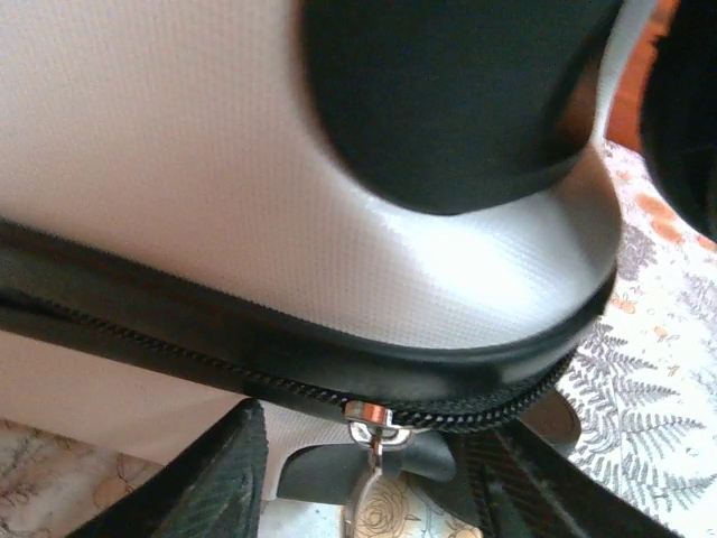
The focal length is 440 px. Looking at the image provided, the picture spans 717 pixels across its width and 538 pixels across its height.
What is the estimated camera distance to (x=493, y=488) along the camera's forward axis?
0.255 feet

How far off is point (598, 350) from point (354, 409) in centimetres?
24.0

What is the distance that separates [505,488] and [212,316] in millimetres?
54

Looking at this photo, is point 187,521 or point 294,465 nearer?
point 187,521

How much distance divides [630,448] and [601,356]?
0.057 meters

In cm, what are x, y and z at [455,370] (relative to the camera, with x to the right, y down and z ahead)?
(1.5, 1.6, 6.7)

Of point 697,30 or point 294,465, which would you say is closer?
point 697,30

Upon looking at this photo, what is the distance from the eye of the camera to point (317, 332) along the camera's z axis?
0.218 feet

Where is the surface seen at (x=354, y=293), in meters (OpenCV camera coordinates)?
(-0.001, 0.004, 0.062)

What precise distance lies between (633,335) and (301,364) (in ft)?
0.925

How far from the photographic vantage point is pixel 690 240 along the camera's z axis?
385mm

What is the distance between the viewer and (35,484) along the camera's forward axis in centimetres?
15.4

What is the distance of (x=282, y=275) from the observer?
0.201ft

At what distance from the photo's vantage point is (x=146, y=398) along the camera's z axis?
0.391 feet

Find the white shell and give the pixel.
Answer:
(202,147)

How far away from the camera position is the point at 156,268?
6.4 centimetres

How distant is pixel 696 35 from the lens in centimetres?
6.5

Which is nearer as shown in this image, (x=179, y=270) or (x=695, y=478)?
(x=179, y=270)
